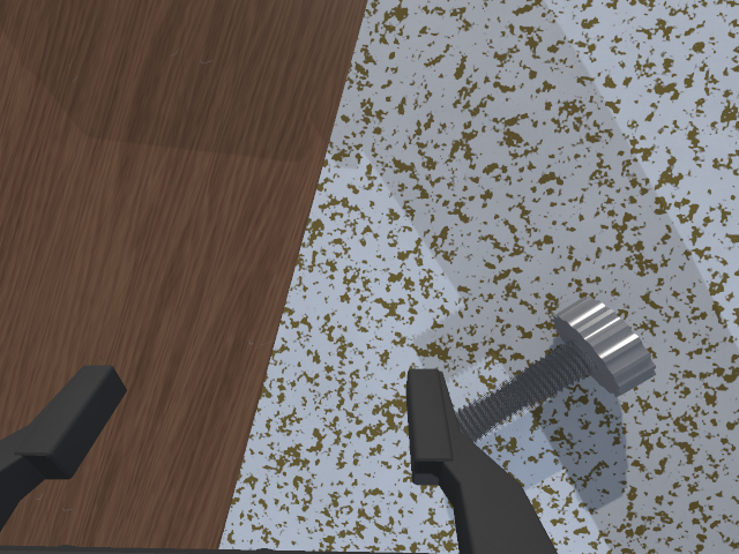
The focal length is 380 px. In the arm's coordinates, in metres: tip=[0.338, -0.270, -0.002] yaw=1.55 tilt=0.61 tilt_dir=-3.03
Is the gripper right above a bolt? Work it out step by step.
Bolt: pixel (581, 356)
Going straight down, the gripper lands at: (316, 339)
Error right in the image ≈ 0.115 m
Error up in the image ≈ 0.000 m
Image right, in the arm's axes = (cos(yaw), sin(yaw)) = (cos(1.55), sin(1.55)) = (0.021, 1.000)
Image up, in the arm's axes = (-sin(yaw), cos(yaw)) = (-1.000, 0.021)
Move = error right × image right + error up × image up = 0.115 × (0.021, 1.000) + 0.000 × (-1.000, 0.021) = (0.002, 0.115) m
Goal = tip + move = (0.338, -0.270) + (0.002, 0.115) = (0.340, -0.155) m
Distance to move = √(0.002² + 0.115²) = 0.115 m
Lined up (within 0.02 m)? 0.115 ≥ 0.02, so no
